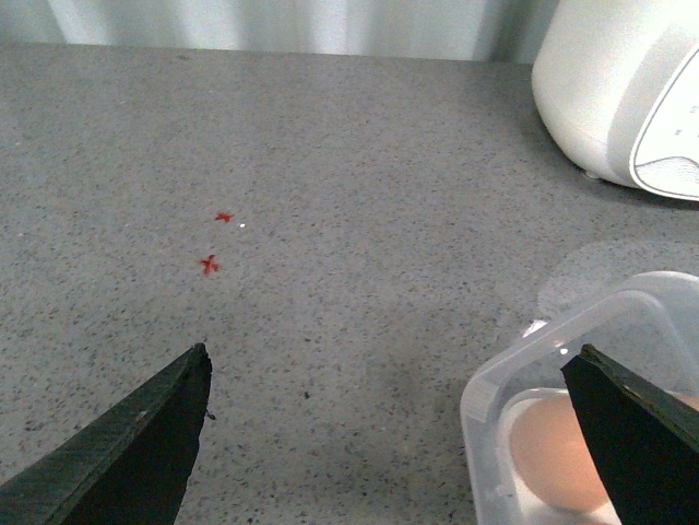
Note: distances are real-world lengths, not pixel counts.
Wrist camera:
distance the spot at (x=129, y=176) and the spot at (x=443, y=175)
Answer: 10.0 inches
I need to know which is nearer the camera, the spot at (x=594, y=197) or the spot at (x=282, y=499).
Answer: The spot at (x=282, y=499)
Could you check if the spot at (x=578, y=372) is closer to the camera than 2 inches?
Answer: No
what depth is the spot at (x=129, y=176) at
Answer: 13.6 inches
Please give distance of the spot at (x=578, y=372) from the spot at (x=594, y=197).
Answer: 12.2 inches
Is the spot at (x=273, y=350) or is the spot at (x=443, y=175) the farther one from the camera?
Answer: The spot at (x=443, y=175)
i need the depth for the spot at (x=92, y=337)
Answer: 9.6 inches
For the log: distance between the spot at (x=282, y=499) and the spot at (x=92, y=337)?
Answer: 5.6 inches
